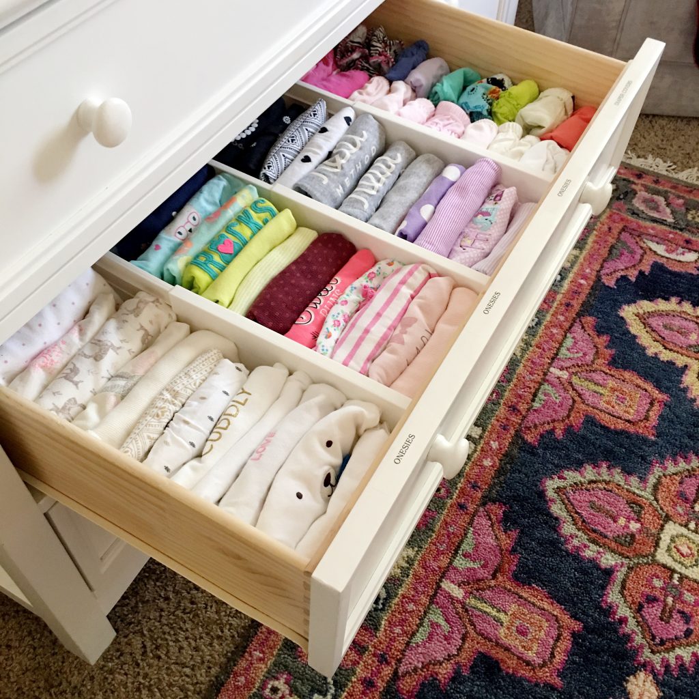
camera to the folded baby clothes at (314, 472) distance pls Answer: 100.5 centimeters.
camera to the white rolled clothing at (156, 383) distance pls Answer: 105.4 centimeters.
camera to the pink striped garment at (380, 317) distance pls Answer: 112.1 centimeters.
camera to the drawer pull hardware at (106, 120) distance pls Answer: 86.6 centimeters.
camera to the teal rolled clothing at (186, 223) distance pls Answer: 117.6 centimeters.
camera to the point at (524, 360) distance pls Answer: 156.9 centimeters.
